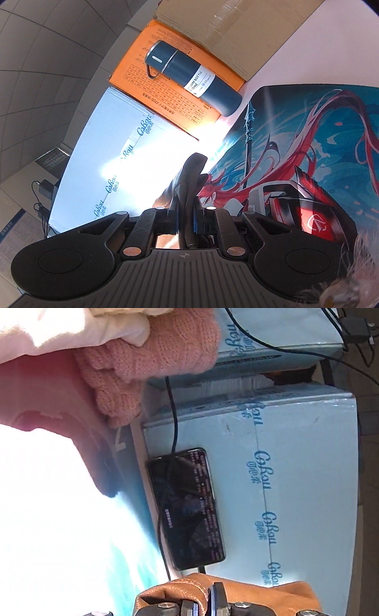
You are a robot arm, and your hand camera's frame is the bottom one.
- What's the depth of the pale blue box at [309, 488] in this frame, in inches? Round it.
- 15 inches
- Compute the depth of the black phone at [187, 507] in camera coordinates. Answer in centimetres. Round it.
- 38 centimetres
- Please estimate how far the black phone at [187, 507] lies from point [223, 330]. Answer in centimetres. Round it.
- 23 centimetres
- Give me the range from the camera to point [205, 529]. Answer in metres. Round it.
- 0.39 metres
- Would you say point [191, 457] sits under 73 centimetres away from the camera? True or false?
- True
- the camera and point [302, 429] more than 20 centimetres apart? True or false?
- True
